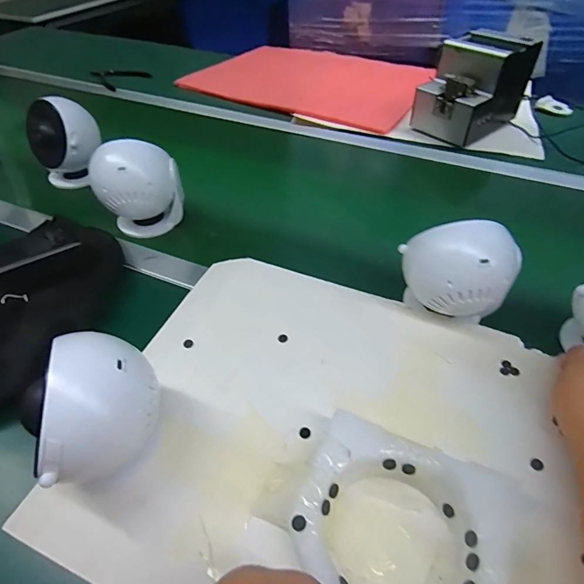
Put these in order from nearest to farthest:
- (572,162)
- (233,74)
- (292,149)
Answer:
(572,162)
(233,74)
(292,149)

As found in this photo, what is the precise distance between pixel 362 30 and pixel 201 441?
109.4cm

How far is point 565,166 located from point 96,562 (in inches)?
33.29

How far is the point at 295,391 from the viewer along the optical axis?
15.35 inches

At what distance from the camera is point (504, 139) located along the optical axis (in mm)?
744

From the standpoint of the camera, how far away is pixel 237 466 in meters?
0.34

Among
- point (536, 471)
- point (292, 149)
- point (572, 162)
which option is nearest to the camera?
point (536, 471)

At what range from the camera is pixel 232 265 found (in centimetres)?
49.6

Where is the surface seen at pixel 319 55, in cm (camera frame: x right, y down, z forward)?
(7.8, -65.7, 109.6)

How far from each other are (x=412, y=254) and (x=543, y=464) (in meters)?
0.22

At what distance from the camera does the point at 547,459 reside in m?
0.33

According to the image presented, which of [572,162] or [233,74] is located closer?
[572,162]

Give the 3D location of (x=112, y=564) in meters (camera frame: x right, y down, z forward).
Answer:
(-0.136, 0.206, 0.297)

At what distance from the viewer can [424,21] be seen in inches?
38.52

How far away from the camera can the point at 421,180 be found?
1.09 metres

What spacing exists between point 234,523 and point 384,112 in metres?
0.94

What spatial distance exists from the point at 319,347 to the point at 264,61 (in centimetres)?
98.1

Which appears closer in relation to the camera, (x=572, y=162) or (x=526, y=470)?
(x=526, y=470)

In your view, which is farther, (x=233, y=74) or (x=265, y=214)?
(x=265, y=214)

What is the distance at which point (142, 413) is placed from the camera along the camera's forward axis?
0.954ft

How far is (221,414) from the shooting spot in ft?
1.24

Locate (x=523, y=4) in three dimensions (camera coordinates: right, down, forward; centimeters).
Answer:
(51.8, -64.4, 88.1)

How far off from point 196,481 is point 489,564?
0.23m
